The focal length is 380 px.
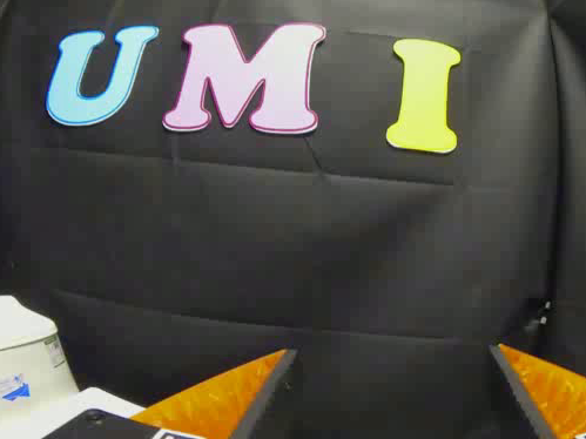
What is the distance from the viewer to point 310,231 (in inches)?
32.12

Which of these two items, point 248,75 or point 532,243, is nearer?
point 532,243

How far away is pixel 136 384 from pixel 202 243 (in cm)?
43.9

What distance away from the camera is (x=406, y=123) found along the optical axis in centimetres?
81.4

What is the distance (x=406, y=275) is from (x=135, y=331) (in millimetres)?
636

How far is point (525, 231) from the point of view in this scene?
0.756 meters

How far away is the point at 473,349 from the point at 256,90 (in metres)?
0.843

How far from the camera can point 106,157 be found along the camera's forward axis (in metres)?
0.865

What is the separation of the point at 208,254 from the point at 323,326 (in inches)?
11.85

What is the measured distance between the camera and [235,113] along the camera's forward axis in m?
0.856

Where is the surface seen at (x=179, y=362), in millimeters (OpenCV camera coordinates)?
(-277, 366, 801)

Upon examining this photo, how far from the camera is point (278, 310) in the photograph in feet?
2.645

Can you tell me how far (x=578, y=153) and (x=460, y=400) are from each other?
734 millimetres

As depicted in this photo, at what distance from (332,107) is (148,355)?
782mm

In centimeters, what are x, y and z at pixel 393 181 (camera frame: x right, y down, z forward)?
(21.7, -9.5, 80.9)

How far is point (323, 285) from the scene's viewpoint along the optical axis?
0.804 m

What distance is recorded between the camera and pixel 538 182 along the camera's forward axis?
30.01 inches

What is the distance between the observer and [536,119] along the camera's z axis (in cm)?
76.9

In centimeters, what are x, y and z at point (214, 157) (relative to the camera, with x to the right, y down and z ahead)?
(-18.1, -15.3, 84.8)

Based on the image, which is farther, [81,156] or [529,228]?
[81,156]
